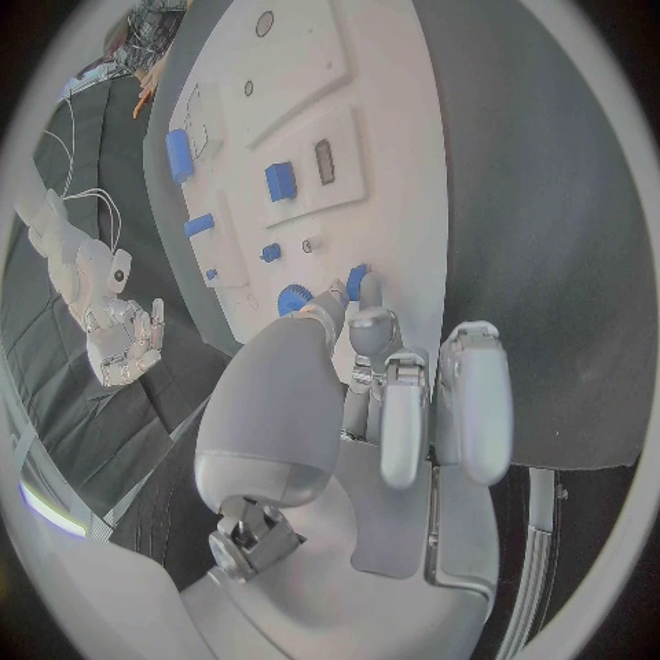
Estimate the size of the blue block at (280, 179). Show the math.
True span ~ 2.3 cm
Edges: (277, 163), (285, 198)
Span in pixels = sqrt((285 - 277)**2 + (198 - 163)**2) = 36 px
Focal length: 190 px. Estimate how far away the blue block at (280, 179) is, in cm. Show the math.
Depth = focal length * true span / span in pixels = 190 * 2.3 / 36 = 12.1 cm
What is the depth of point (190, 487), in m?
0.60
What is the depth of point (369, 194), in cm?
11.3
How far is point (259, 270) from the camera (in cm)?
22.2
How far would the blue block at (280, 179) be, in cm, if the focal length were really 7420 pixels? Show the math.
Depth = focal length * true span / span in pixels = 7420 * 2.3 / 36 = 474.1 cm
